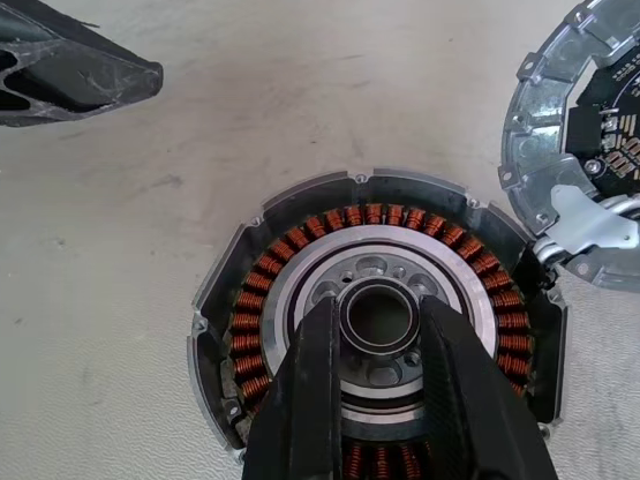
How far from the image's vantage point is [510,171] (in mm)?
118

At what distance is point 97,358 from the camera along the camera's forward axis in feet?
0.41

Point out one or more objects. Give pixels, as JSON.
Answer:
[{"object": "small metal ring", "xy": [377, 317]}]

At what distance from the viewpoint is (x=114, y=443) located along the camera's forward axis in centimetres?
11.3

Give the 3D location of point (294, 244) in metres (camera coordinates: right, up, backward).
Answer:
(-0.006, -0.001, -0.115)

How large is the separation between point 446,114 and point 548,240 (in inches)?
3.46

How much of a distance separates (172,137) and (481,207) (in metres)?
0.12

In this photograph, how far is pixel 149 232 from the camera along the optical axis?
0.15m

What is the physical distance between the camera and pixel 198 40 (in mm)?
222

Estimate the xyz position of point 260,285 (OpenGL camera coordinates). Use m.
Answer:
(-0.014, -0.011, -0.109)

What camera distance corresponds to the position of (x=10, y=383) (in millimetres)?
123

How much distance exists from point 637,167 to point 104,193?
0.16 meters

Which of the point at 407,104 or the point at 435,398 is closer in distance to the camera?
the point at 435,398

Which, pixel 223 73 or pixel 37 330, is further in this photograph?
pixel 223 73

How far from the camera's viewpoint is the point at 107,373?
0.404 feet

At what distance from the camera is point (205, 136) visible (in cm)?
18.0

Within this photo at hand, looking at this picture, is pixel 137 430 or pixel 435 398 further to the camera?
pixel 137 430

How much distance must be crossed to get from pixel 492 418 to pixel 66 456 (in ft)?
0.34
